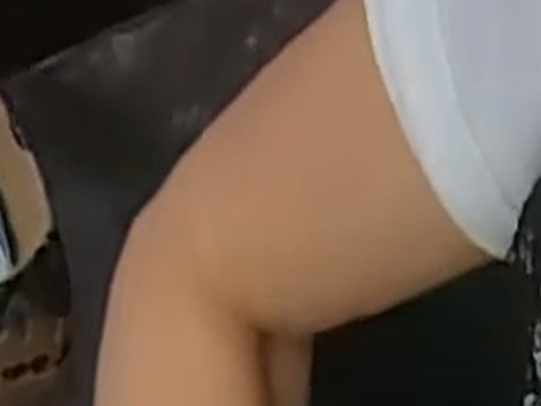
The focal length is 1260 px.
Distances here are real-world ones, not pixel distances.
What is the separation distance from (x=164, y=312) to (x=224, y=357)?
2.2 centimetres

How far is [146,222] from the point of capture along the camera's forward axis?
1.220ft

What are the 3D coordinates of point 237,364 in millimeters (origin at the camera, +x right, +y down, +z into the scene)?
(-10, 47, 370)

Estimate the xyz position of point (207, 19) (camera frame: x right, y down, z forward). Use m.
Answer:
(-0.051, -0.146, 1.001)

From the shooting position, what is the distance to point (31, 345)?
1.901 ft

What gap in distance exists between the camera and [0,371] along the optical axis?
588 millimetres

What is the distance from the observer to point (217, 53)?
39.32 inches

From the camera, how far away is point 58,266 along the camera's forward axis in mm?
558

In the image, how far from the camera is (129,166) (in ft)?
3.131

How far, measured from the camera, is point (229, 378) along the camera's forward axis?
1.214ft

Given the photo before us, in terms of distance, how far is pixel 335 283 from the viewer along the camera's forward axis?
1.135 ft

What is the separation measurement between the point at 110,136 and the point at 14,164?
14.19 inches

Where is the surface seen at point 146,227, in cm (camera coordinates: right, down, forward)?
(-3.7, 0.7, 37.2)

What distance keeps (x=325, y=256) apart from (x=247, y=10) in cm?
68.0

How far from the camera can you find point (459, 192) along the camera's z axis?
0.953 ft

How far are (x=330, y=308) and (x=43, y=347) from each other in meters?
0.265
